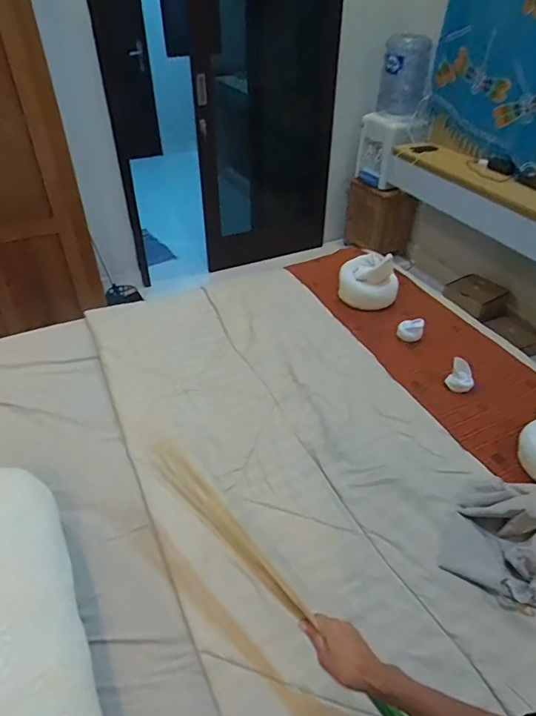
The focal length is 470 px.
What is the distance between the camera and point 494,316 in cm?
231.4

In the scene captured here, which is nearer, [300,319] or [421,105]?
[300,319]

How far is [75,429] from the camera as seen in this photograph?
117.3 cm

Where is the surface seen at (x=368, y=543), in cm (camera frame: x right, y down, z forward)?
(20.0, 36.9, 94.0)

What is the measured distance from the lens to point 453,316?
145.7cm

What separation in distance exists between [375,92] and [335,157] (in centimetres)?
39.8

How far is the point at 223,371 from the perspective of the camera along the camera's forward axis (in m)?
1.33

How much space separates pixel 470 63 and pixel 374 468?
188.7 cm

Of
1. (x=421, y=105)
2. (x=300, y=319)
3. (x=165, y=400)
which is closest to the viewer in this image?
(x=165, y=400)

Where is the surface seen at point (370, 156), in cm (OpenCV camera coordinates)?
(55.6, -109.0, 256.3)

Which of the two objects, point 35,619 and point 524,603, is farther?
point 524,603

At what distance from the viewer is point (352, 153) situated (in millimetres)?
2623

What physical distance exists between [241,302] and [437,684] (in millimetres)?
1067

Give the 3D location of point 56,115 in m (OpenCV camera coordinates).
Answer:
(-0.765, -0.875, 1.709)

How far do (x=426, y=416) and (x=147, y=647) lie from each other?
2.596 feet

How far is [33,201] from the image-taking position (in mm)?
1836

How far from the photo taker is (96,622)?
0.84 m

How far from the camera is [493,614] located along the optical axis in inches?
32.34

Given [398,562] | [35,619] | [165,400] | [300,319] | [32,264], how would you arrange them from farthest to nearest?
[32,264] → [300,319] → [165,400] → [398,562] → [35,619]

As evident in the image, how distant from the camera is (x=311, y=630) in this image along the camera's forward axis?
67.4cm

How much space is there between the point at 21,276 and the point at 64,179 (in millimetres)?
451

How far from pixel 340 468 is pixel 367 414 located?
0.548 ft

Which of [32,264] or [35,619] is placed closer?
[35,619]
